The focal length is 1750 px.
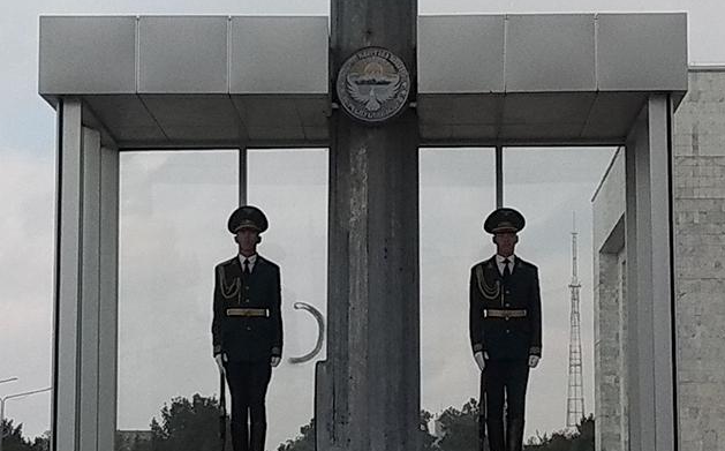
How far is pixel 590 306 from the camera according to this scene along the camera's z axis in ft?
37.4

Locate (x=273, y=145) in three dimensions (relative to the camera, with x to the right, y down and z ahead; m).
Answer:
(-0.58, -0.52, 11.53)

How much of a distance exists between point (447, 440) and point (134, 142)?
9.26 feet

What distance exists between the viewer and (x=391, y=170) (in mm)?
10567

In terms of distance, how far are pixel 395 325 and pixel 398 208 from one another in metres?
0.71

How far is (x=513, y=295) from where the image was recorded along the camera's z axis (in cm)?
1040

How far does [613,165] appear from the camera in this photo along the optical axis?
11483 millimetres

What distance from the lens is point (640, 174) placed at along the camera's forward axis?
36.1ft

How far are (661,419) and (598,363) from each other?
1.29m

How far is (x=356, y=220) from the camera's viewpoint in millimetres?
10502

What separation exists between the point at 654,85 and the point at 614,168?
1.34 metres

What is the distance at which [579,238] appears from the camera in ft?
37.3

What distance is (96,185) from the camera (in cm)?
1113

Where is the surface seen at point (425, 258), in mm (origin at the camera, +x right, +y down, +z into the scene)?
(409, 216, 11293)

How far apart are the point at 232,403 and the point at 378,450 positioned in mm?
931

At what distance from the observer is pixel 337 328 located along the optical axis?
10.6 metres

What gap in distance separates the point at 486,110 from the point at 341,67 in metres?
0.98

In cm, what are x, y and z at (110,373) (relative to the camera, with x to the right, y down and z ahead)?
(-162, 95, 1127)
